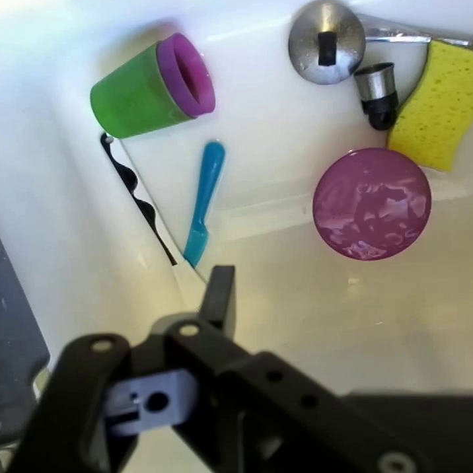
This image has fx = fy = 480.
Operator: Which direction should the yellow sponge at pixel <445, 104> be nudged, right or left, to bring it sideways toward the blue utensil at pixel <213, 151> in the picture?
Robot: left
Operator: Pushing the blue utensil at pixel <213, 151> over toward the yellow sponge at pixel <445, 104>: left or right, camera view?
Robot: right
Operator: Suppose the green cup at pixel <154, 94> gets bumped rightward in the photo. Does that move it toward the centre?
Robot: yes
